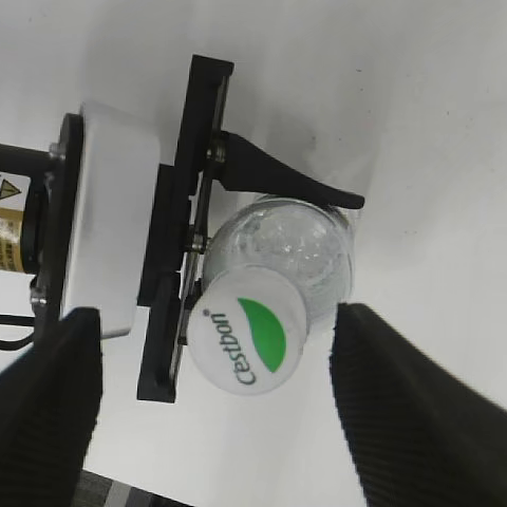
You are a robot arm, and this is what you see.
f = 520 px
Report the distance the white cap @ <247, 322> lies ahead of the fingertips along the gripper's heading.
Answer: 0.2 in
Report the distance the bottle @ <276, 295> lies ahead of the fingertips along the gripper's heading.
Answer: 0.4 in
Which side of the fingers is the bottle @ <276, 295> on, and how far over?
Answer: right: 0.6 in
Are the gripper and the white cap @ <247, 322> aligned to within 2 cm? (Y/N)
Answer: Y
